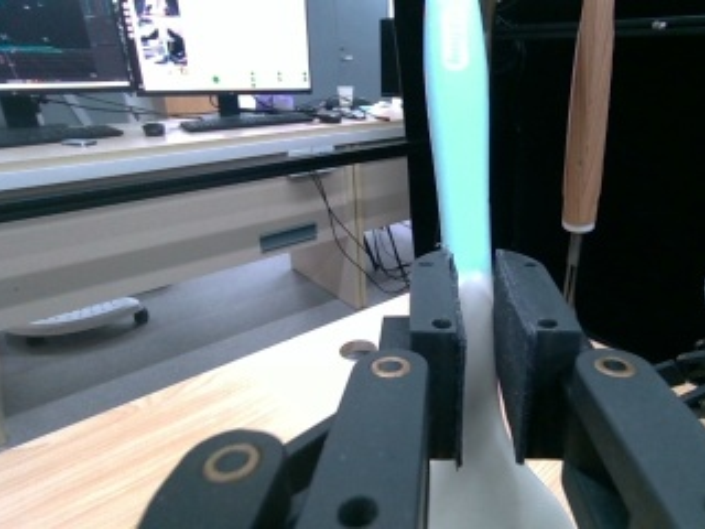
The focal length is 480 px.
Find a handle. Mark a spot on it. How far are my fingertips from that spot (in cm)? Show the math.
Where the fingertips would meet: pixel (464, 296), depth ≈ 11.4 cm
Handle: pixel (589, 95), depth ≈ 22.4 cm
Forward = object depth - fingertip depth = 22.4 - 11.4 = 11.0 cm
Right of the fingertips ≈ 6.8 cm
Down from the fingertips ≈ -8.7 cm
Total distance = √(forward² + right² + down²) = √(11.0² + 6.8² + (-8.7)²) = 15.6 cm
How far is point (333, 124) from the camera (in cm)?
169.1
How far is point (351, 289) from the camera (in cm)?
195.0
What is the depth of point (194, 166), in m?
1.336
